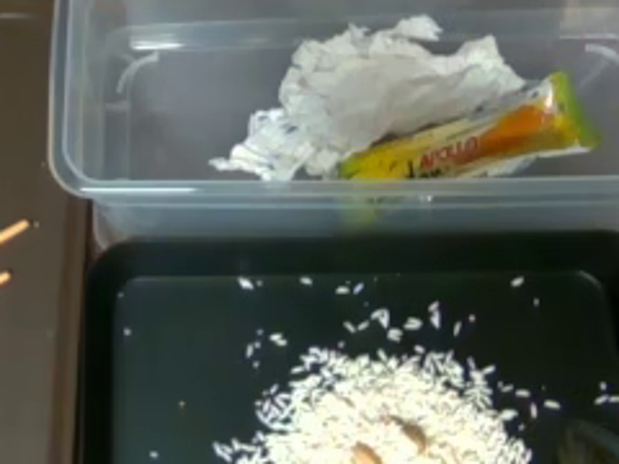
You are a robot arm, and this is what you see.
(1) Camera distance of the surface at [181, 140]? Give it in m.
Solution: 0.46
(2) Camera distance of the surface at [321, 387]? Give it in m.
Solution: 0.43
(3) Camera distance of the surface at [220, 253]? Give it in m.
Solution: 0.43
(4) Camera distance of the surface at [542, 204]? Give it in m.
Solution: 0.41
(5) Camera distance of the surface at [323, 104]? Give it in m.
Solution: 0.45
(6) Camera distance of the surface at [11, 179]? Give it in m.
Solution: 0.44
